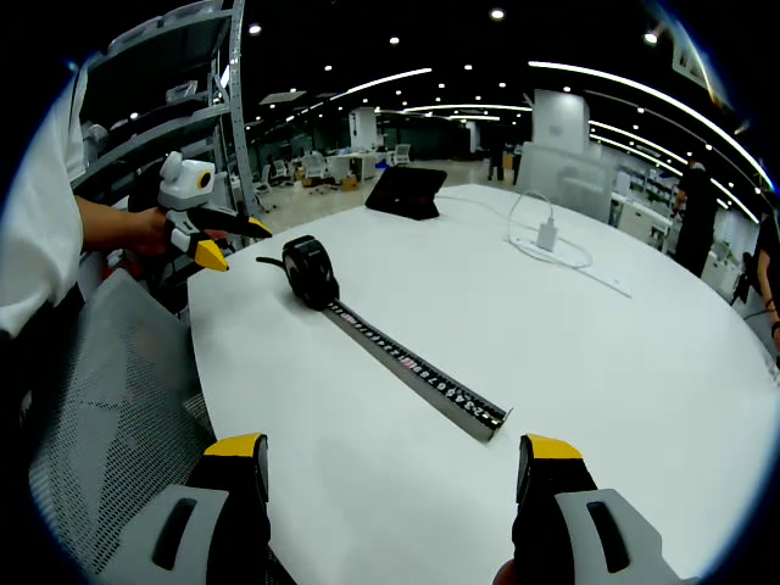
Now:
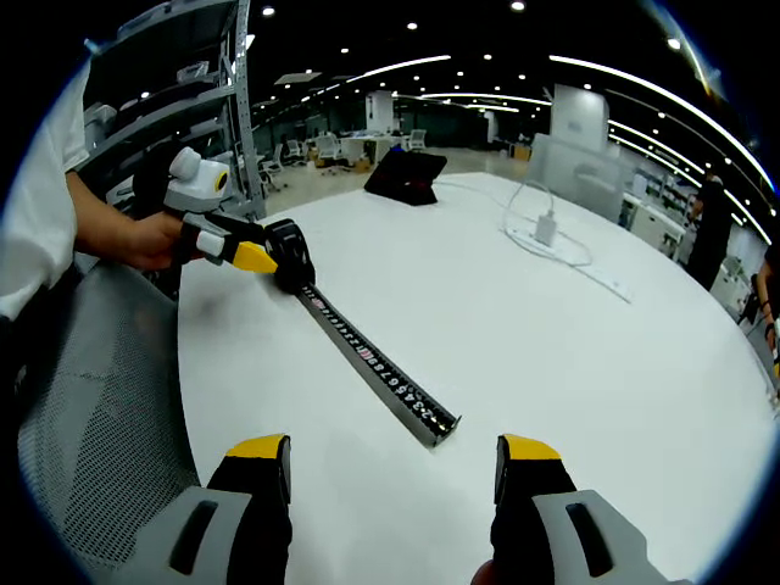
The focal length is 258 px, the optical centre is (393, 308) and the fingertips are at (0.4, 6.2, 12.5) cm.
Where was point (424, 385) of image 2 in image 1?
[468, 386]
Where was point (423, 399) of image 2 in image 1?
[472, 398]
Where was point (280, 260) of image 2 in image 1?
[303, 276]
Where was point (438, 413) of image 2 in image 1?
[488, 409]
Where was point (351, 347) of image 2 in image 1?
[392, 358]
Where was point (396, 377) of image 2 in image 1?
[443, 381]
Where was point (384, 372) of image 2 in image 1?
[430, 378]
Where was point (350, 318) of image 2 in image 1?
[384, 331]
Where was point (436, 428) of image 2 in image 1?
[489, 423]
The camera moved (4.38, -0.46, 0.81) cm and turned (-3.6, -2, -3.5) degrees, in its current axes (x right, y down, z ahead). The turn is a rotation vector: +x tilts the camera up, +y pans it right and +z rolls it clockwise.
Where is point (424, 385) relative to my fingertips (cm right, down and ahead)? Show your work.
Same point in image 1: (468, 386)
Lens distortion: small
Corrected for the turn = (468, 386) rotated by (3.6, 2, 3.5) degrees = (472, 374)
Shift in x = 472 - 424 = 48 px
Pixels from centre = 472 - 393 = 79 px
Depth = (focal length * move right - pixels from centre * move ahead) / shift = (258 * 4.38 - 79 * 0.81) / 48 = (1130.04 - 63.99) / 48 = 1066.05 / 48 = 22.2 cm
Right of the camera ≈ 2.8 cm
Down from the camera ≈ 6.9 cm
From the fingertips = (right, down, depth) - fingertips = (2.8, 6.9, 22.2) - (0.4, 6.2, 12.5) = (2.4, 0.7, 9.7) cm
Is that point where the fingertips would close? no
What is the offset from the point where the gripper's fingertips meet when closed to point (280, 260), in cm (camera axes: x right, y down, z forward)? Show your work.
Same point in image 1: (303, 276)
Lens distortion: too large to triangulate
Depth ≈ 30.1 cm
Right of the camera ≈ -14.2 cm
Down from the camera ≈ -6.1 cm
From the fingertips = (right, down, depth) - fingertips = (-14.2, -6.1, 30.1) - (0.4, 6.2, 12.5) = (-14.6, -12.3, 17.6) cm
Is that point where the fingertips would close? no
